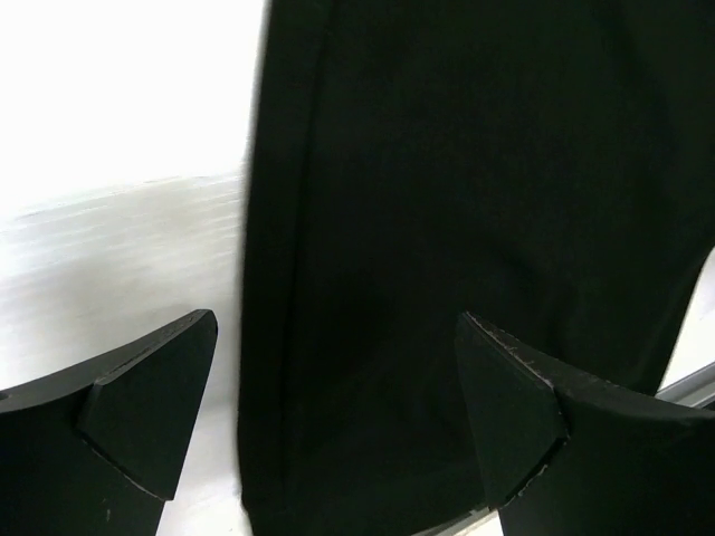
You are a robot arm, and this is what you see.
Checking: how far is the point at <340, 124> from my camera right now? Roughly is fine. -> About 16 cm.
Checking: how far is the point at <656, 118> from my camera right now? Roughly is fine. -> About 23 cm.
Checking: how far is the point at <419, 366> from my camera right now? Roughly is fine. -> About 23 cm.
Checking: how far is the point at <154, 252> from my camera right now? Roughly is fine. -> About 16 cm.
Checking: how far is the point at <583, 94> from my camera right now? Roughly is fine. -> About 21 cm.
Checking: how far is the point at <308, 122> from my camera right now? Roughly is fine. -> About 16 cm.
